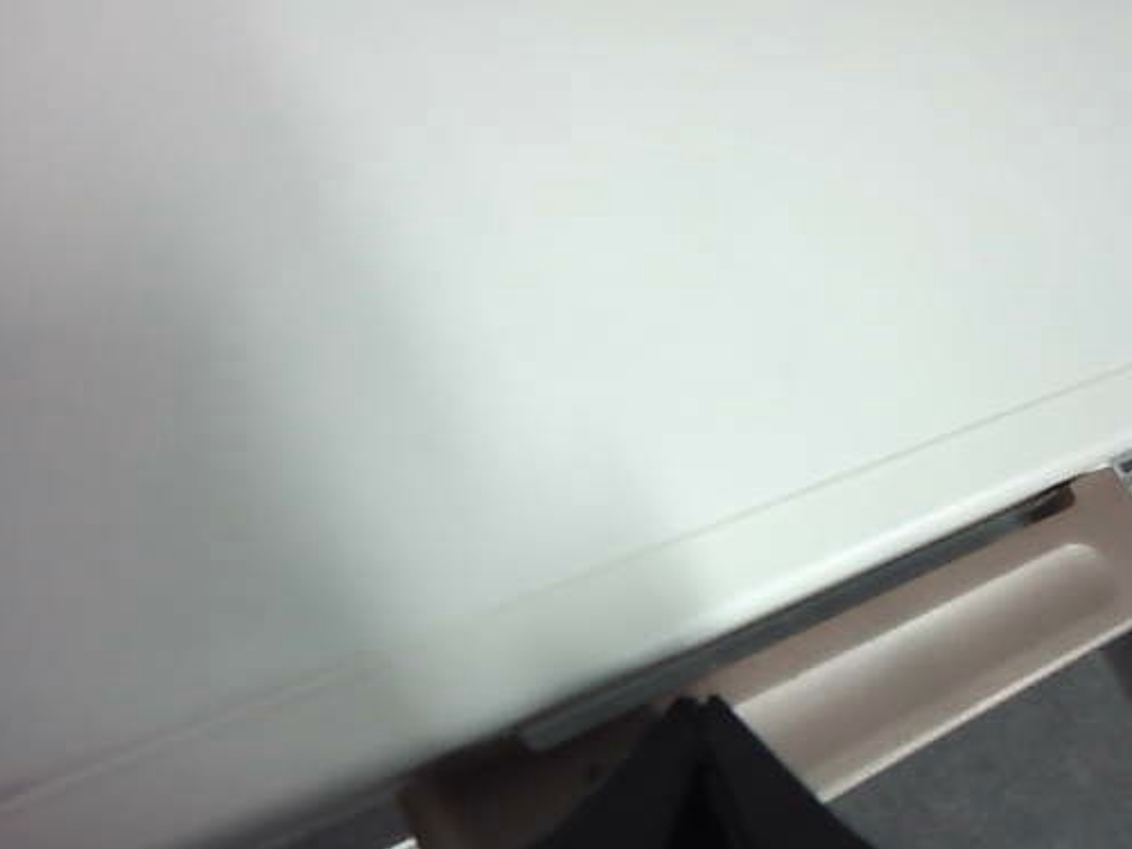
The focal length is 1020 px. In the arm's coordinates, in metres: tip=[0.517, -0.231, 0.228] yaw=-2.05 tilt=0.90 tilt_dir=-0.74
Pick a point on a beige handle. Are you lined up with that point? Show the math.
Beige handle: pixel (877, 680)
Going straight down, the gripper lands at: (694, 780)
Error right in the picture ≈ 0.029 m
Error up in the picture ≈ 0.017 m
Picture right, in the arm's axes = (cos(yaw), sin(yaw)) = (cos(-2.05), sin(-2.05)) = (-0.461, -0.887)
Picture up, in the arm's axes = (-sin(yaw), cos(yaw)) = (0.887, -0.461)
Move = error right · picture right + error up · picture up = 0.029 · (-0.461, -0.887) + 0.017 · (0.887, -0.461) = (0.002, -0.034) m
New position = tip + move = (0.517, -0.231) + (0.002, -0.034) = (0.519, -0.265) m
Distance to move = √(0.002² + (-0.034)²) = 0.034 m
Lined up (within 0.02 m)? 0.034 ≥ 0.02, so no
